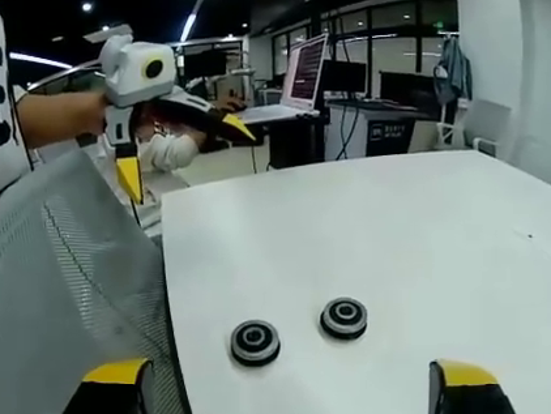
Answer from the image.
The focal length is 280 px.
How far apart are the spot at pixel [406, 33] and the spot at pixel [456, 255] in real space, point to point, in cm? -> Straight line: 388.9cm.
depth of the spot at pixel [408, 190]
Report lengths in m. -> Roughly 0.541m.
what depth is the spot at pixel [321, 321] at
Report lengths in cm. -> 24.2cm from the camera.
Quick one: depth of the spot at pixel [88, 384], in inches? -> That's 2.8in.
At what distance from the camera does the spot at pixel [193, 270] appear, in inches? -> It's 13.1in away.
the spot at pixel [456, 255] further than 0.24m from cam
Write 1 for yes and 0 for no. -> 1
